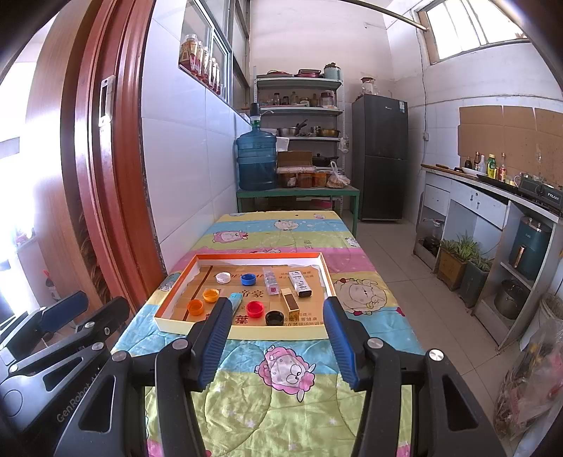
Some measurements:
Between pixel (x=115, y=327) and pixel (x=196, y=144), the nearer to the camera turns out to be pixel (x=115, y=327).
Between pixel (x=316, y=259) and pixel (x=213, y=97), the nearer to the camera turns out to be pixel (x=316, y=259).
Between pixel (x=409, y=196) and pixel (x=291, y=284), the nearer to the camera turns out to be pixel (x=291, y=284).
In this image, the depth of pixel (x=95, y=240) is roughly 13.8 inches.
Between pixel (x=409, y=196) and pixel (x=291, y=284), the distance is 98.7 inches.
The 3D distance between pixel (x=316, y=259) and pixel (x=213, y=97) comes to 33.3 inches.
